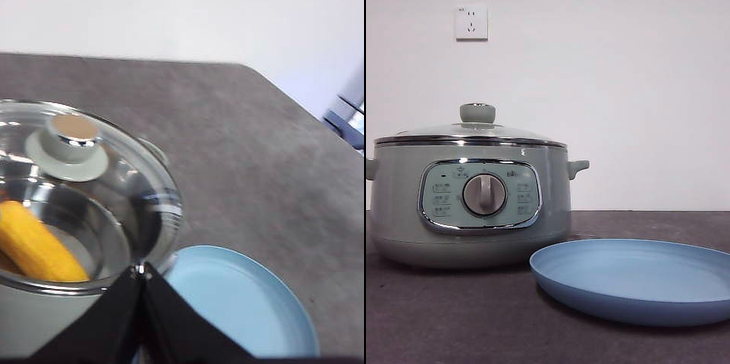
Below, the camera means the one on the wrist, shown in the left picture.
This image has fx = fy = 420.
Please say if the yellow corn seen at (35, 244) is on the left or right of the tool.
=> left
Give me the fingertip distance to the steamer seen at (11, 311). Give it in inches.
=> 7.7
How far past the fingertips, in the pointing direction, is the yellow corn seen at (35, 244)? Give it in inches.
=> 8.7
